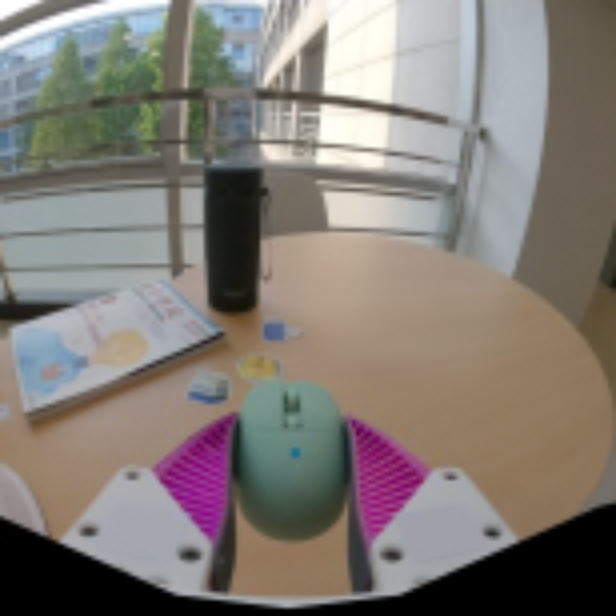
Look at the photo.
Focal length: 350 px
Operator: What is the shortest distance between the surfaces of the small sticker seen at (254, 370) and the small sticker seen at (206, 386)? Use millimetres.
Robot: 22 millimetres.
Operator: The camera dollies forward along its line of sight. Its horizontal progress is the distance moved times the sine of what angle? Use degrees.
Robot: 60°.
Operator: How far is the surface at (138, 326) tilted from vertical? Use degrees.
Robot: 89°.
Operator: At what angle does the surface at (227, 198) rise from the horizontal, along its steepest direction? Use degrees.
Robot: 84°.
